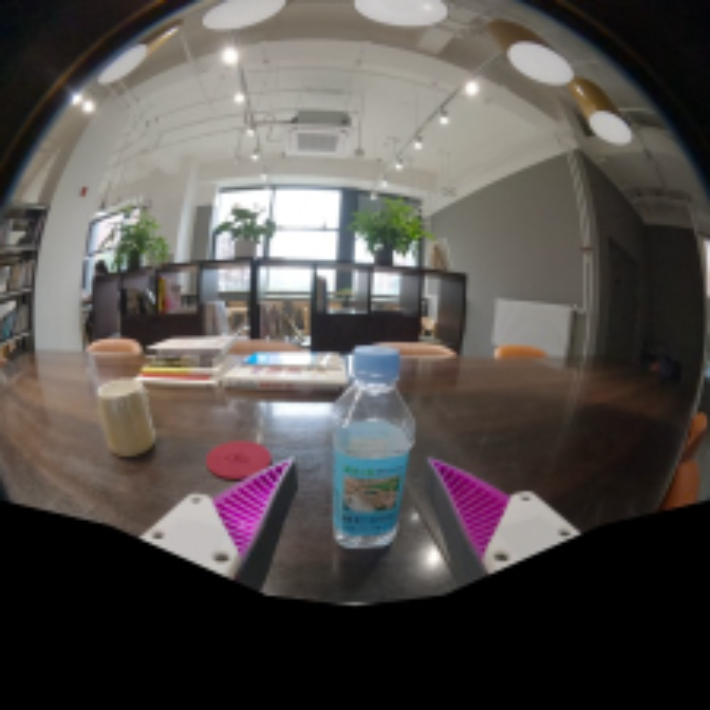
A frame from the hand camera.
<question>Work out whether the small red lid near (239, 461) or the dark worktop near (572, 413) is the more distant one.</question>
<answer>the dark worktop</answer>
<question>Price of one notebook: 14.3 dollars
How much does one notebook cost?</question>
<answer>One notebook costs 14.3 dollars.</answer>
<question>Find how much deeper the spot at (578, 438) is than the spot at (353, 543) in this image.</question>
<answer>17.0 cm</answer>
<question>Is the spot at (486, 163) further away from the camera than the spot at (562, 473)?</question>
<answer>yes</answer>
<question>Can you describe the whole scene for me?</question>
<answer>A gripper with purple ridged fingers is reaching over a dark, shiny table in a bright room. Various items are spread out on the table, including a bottle and some books. Behind it are chairs, shelves with plants on top, and large windows.</answer>
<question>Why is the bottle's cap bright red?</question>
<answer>It isn't; the cap is blue.</answer>
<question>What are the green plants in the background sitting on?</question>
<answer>The dark shelving unit</answer>
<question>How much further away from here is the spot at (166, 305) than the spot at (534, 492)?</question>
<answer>134.0 cm</answer>
